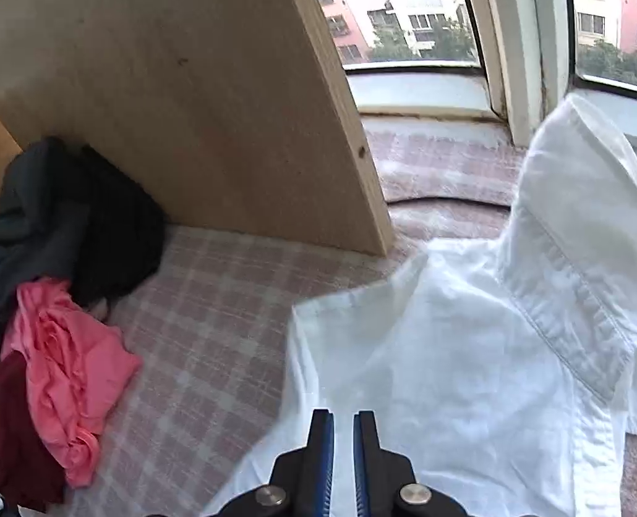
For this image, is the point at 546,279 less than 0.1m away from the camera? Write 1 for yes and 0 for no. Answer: 0
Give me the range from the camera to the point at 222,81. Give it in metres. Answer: 0.181m from the camera.
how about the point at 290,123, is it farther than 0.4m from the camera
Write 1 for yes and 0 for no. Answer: 0
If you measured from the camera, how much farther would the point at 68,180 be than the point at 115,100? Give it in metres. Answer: The point at 68,180 is farther by 0.101m.
